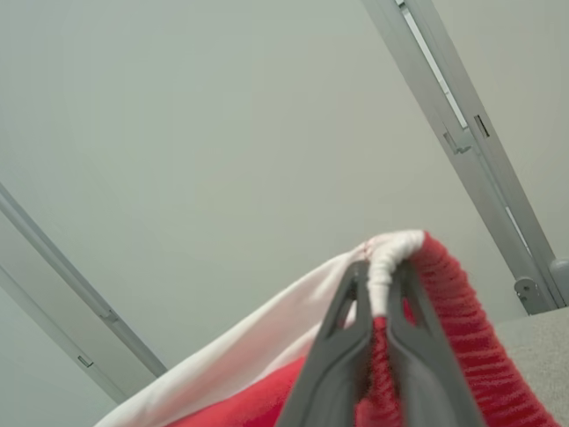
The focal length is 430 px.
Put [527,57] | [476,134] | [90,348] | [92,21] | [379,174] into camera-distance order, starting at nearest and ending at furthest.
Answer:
[527,57]
[476,134]
[379,174]
[92,21]
[90,348]

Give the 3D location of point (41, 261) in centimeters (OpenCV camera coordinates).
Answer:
(-59.2, 12.0, 117.7)

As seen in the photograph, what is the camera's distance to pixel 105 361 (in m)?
1.152

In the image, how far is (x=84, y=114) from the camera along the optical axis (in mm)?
926

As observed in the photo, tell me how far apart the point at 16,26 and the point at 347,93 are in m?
0.669

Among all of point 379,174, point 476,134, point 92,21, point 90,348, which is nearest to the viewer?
point 476,134

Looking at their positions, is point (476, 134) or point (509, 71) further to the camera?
point (476, 134)

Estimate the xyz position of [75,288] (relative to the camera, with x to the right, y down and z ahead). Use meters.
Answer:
(-0.515, 0.190, 1.176)

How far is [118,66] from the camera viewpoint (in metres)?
0.837

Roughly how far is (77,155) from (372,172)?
0.642 metres

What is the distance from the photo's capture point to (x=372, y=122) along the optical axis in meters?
0.646

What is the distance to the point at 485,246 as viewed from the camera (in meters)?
0.640

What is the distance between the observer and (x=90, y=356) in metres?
1.142

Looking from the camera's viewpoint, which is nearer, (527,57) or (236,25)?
(527,57)

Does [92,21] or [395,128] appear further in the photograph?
[92,21]

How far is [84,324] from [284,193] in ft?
2.302

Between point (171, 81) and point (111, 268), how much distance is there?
1.738 ft

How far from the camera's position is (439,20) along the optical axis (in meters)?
0.549

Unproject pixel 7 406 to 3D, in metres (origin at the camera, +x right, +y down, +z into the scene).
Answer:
(-0.584, 0.412, 0.997)

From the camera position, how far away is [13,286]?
1123 millimetres

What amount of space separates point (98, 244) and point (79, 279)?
6.33 inches

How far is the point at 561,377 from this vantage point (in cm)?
27.9

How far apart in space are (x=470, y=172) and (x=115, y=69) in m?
0.643
